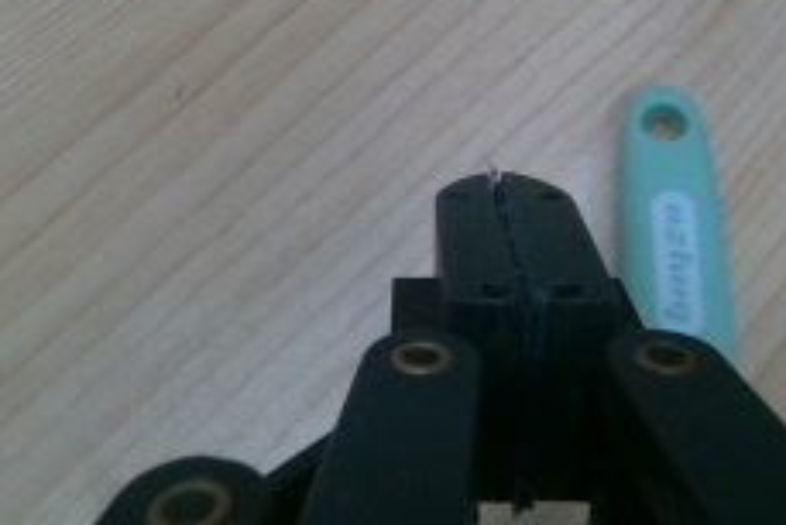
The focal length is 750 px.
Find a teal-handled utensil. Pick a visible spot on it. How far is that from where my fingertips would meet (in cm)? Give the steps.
Where the fingertips would meet: pixel (482, 245), depth ≈ 11.4 cm
Teal-handled utensil: pixel (677, 235), depth ≈ 12.6 cm
Forward = object depth − fingertip depth = 12.6 − 11.4 = 1.2 cm
Right of the fingertips ≈ 3.4 cm
Down from the fingertips ≈ -0.1 cm
Total distance = √(forward² + right² + down²) = √(1.2² + 3.4² + (-0.1)²) = 3.6 cm
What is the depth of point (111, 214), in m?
0.145
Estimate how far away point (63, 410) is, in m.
0.131
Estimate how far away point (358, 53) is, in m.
0.153
